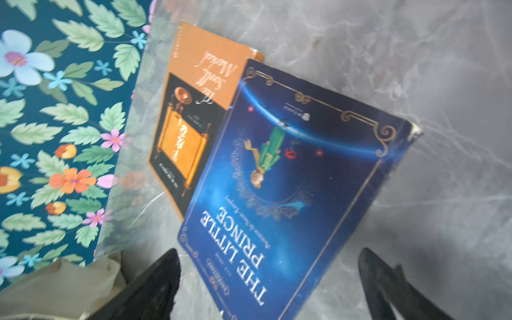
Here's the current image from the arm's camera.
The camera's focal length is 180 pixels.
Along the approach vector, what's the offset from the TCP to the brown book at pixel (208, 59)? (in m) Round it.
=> Around 0.18 m.
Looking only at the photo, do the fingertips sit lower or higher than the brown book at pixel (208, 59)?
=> Lower.
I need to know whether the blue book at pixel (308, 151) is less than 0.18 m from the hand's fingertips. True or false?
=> True.
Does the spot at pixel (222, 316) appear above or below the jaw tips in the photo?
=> Below.
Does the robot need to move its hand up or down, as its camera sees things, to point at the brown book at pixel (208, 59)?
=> Up.
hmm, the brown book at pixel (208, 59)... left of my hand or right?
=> Left.
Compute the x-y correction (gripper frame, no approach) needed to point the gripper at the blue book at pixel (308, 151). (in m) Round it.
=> Right 0.03 m and up 0.03 m.
